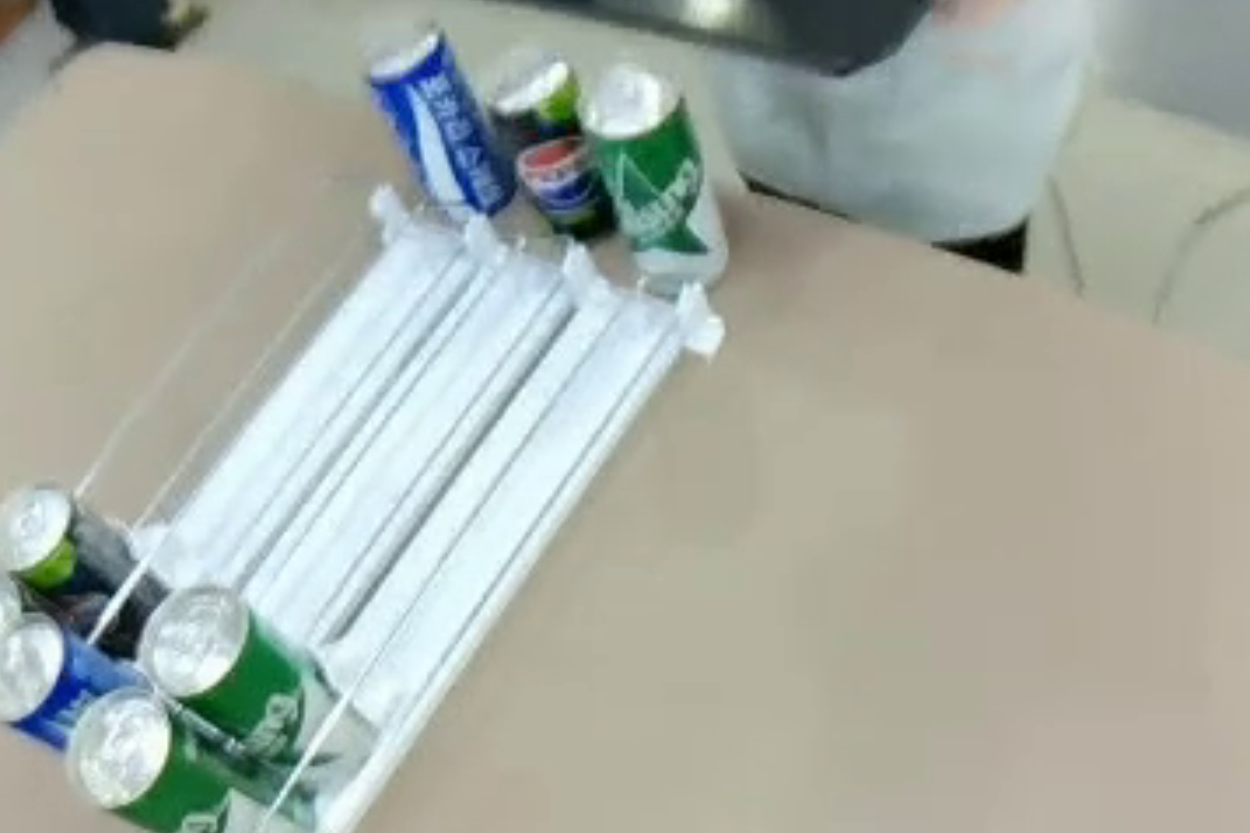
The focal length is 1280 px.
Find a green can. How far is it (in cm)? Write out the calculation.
Position in the image: (246, 680)
Edges: (221, 730), (293, 645)
Apparent size = sqrt((293 - 221)^2 + (730 - 645)^2) = 111 px
Physical size: about 4.8 cm
Depth = focal length * physical size / apparent size = 1280 * 4.8 / 111 = 55.4 cm
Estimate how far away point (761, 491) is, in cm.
62.3
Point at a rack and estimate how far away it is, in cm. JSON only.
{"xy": [418, 428], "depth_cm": 69.9}
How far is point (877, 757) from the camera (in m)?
0.55
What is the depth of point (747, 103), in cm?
95.7
